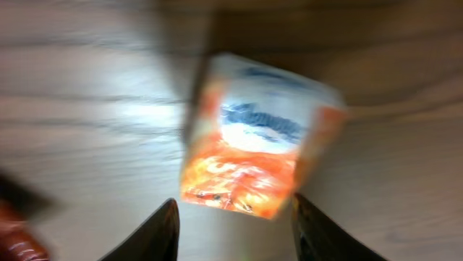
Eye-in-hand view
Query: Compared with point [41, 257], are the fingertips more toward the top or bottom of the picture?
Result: top
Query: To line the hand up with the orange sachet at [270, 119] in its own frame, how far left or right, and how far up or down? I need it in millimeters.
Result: 15 to the right; 38 up
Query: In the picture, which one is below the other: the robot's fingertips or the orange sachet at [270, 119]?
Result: the robot's fingertips
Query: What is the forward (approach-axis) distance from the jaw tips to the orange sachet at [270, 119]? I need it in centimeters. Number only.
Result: 0.8
